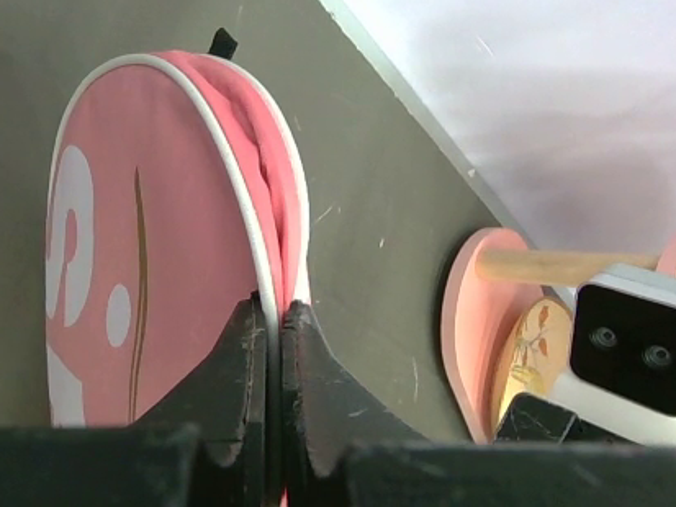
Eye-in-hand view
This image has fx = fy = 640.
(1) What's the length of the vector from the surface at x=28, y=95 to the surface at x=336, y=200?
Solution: 9.7 inches
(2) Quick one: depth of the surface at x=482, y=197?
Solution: 27.4 inches
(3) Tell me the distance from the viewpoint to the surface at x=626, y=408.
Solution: 9.3 inches
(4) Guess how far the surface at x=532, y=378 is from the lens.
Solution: 27.1 inches
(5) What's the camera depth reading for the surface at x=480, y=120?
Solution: 24.0 inches
